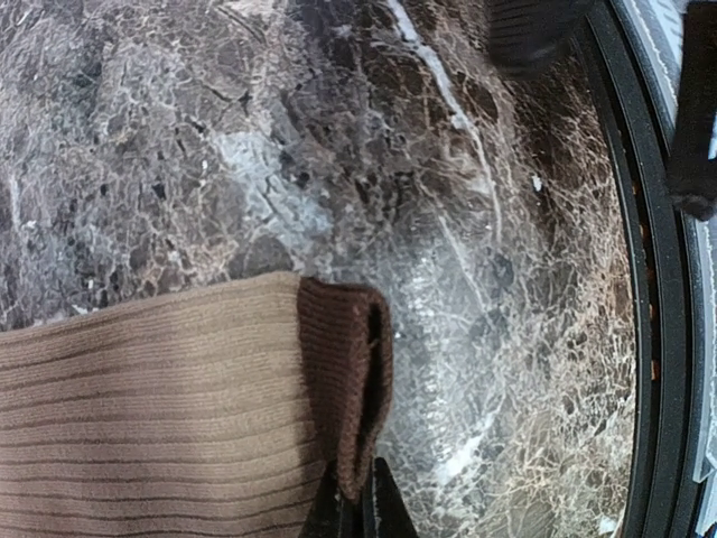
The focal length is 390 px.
(1) Please give distance of point (547, 360) from the tan ribbed sock at (147, 405).
A) 0.116 m
B) 0.030 m
C) 0.059 m
D) 0.229 m
Solution: A
(2) Please give distance of point (308, 43) from point (213, 420).
A) 0.077 m
B) 0.109 m
Solution: B
(3) Please give distance of point (36, 124) from point (158, 27).
A) 0.011 m
B) 0.023 m
C) 0.049 m
D) 0.106 m
Solution: C
(4) Please give distance of point (180, 178) from point (282, 216).
A) 0.015 m
B) 0.030 m
C) 0.008 m
Solution: B
(5) Quick sanity check: point (158, 27) more than 0.05 m out from the camera?
A) No
B) Yes
Solution: B
(6) Out of point (547, 360) and point (213, 420), which is closer in?
A) point (547, 360)
B) point (213, 420)
Solution: B
(7) Need depth of the tan ribbed sock at (147, 405) from the camera.
A) 0.049 m
B) 0.029 m
C) 0.017 m
D) 0.083 m
Solution: D
(8) Where along the depth axis is point (282, 216), counting from the camera?
A) 0.098 m
B) 0.053 m
Solution: A
